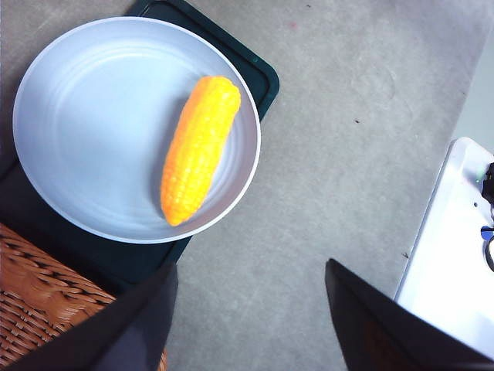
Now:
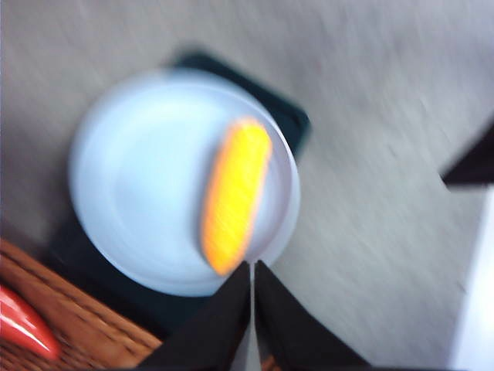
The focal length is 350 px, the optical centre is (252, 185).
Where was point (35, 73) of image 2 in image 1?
out of view
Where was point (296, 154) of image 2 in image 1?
[260, 112]
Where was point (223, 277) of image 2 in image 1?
[177, 228]
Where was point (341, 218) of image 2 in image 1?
[300, 180]
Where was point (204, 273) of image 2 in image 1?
[156, 223]
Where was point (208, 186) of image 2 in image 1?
[167, 137]
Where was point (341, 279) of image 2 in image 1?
[293, 239]
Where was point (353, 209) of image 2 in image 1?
[312, 173]
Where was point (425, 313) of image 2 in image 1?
[369, 275]
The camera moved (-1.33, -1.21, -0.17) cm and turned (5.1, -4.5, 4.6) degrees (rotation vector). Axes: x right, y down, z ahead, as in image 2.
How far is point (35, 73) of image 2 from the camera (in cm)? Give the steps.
Same point in image 1: out of view, so can't triangulate
Depth ≈ 36.2 cm
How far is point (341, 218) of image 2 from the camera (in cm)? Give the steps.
Same point in image 1: (300, 180)
Lens distortion: small
Without the rotation = (300, 180) rotated by (-5.1, 4.5, -4.6) degrees = (329, 206)
Parallax in x = 329 - 341 = -12 px
Pixels from centre = 329 - 252 = 77 px
Depth = (focal length * move right - pixels from centre * move ahead) / parallax = (350 * (-1.33) - 77 * (-0.17)) / (-12) = (-465.5 - (-13.09)) / (-12) = -452.41 / (-12) = 37.7 cm
